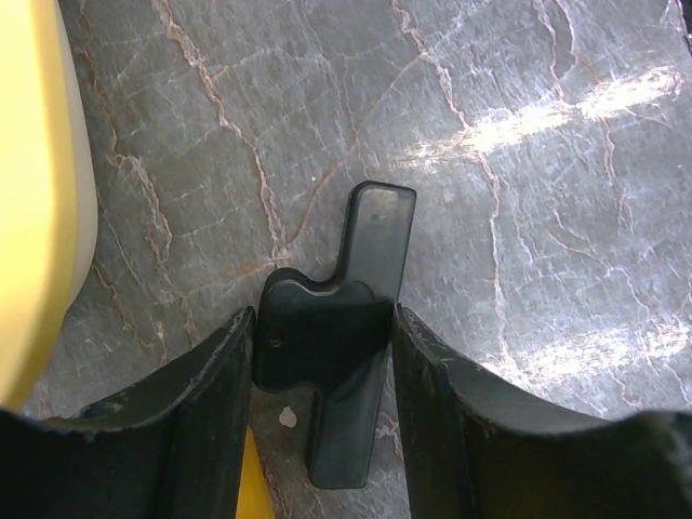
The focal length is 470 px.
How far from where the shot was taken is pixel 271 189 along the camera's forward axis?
159 millimetres

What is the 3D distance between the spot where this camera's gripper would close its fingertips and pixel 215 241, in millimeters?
48

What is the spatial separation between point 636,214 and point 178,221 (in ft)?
0.490

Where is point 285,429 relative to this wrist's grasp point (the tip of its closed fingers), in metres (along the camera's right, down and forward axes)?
(-0.014, 0.041, 0.014)

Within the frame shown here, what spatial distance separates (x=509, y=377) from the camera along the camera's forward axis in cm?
15.3

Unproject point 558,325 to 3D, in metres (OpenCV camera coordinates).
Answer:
(0.067, 0.021, 0.150)

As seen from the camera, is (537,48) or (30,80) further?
(537,48)

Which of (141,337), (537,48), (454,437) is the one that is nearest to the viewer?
(454,437)

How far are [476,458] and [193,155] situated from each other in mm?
136

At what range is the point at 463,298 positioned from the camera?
0.153 meters

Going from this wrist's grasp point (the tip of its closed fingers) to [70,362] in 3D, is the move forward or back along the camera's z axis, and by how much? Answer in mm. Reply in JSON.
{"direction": "forward", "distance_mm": 23}

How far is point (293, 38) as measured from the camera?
15.5cm

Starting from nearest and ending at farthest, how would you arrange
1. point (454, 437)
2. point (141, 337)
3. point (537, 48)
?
point (454, 437), point (537, 48), point (141, 337)

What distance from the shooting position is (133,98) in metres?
0.163

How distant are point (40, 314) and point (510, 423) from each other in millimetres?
82

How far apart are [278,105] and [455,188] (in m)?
0.065

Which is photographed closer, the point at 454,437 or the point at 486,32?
the point at 454,437

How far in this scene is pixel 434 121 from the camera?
0.151 meters

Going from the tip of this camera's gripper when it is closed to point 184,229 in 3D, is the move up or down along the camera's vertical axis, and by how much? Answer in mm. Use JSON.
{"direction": "up", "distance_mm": 30}

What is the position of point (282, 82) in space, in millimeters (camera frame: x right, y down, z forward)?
(-21, -59, 156)

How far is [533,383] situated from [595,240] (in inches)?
1.94

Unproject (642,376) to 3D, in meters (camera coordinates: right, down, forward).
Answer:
(0.093, 0.037, 0.148)

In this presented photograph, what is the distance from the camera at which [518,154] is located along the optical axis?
149 mm

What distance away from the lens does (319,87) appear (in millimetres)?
155

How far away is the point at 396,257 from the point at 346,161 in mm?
37

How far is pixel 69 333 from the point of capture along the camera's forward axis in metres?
0.172
